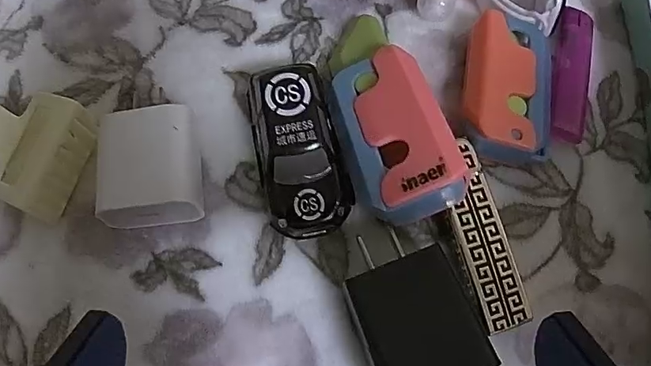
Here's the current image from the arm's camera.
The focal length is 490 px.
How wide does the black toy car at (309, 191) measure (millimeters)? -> 31 millimeters
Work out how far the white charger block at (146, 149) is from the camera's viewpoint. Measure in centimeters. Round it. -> 18 centimeters
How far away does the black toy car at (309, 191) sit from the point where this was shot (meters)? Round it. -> 0.18 meters
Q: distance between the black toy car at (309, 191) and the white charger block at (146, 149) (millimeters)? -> 65 millimeters
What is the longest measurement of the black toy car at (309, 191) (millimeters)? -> 68 millimeters
